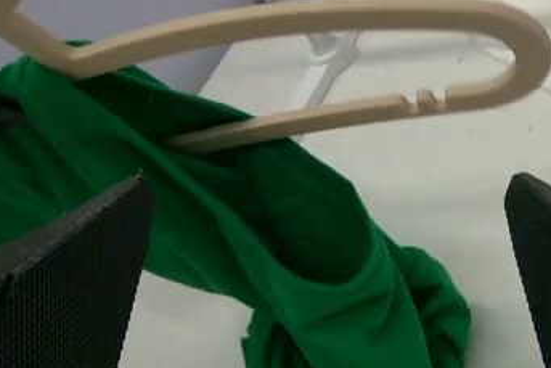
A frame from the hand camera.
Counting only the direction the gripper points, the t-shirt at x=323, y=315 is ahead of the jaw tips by 0.051 m.
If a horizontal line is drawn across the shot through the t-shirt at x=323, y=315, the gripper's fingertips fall above it.
